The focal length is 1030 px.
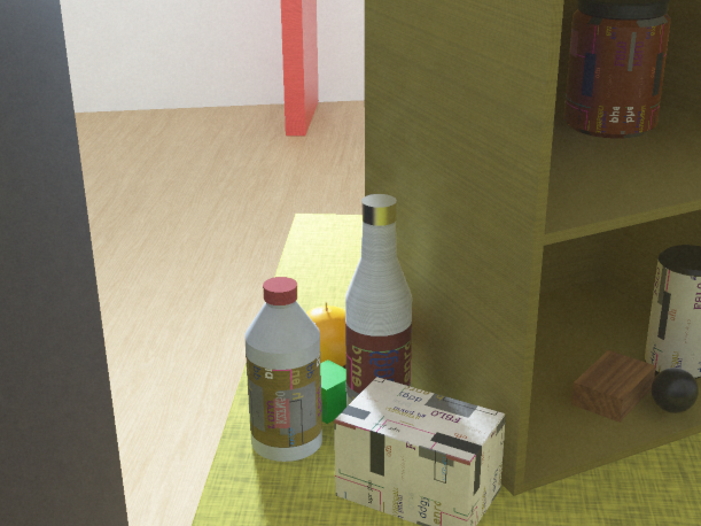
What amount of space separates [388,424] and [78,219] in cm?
76.0

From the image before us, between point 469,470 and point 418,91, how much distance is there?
0.326m

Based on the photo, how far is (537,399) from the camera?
1.004 metres

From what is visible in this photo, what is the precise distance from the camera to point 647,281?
1.157 meters

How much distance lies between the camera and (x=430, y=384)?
0.989m

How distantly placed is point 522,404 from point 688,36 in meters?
0.432

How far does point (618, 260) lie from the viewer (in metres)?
1.195

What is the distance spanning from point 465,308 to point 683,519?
0.251 m

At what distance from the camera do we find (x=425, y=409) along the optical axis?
0.864 metres

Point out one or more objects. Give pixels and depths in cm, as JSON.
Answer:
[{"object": "bottle", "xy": [283, 376], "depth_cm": 89.2}, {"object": "block", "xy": [613, 385], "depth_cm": 97.9}, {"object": "ball", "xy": [675, 389], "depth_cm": 95.7}]

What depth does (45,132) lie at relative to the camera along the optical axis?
1.319 meters

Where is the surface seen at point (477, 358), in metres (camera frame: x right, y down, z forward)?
(0.111, 0.083, 0.895)

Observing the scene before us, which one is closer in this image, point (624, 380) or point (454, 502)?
point (454, 502)

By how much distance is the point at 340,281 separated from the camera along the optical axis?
125.6 centimetres

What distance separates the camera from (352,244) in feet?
4.446

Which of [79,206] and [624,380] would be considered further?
[79,206]

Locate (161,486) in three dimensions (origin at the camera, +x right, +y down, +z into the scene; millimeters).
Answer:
(-392, 462, 2121)

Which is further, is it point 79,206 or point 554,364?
point 79,206
